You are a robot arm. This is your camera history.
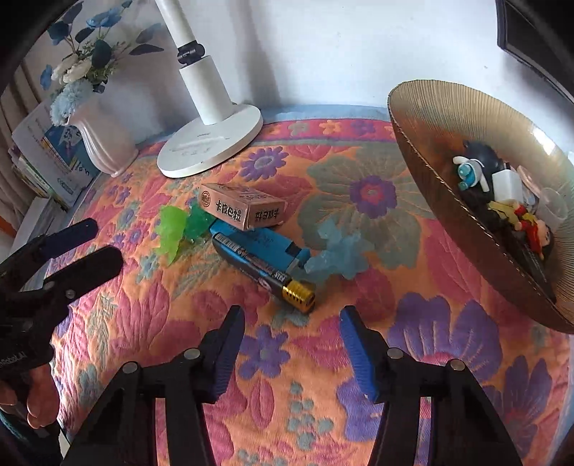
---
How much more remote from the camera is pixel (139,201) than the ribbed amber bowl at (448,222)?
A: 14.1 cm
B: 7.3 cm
A
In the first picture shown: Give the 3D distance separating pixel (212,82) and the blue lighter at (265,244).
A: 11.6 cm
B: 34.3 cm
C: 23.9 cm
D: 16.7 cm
C
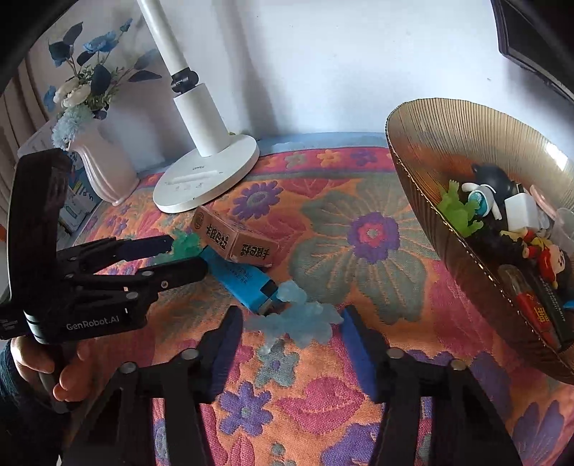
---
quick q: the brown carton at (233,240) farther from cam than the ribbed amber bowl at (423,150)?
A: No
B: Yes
A
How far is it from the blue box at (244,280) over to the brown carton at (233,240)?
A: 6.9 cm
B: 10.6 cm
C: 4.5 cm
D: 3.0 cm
D
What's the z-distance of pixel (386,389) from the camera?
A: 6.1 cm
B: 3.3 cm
A
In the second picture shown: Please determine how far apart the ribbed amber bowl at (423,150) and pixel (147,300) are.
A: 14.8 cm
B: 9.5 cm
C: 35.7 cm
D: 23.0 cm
D
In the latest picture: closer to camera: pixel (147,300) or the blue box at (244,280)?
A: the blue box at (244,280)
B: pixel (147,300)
B
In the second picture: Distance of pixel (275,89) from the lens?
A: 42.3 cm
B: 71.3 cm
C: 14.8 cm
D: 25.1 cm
D
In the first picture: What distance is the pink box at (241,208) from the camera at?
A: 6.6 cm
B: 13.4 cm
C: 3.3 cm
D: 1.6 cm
B
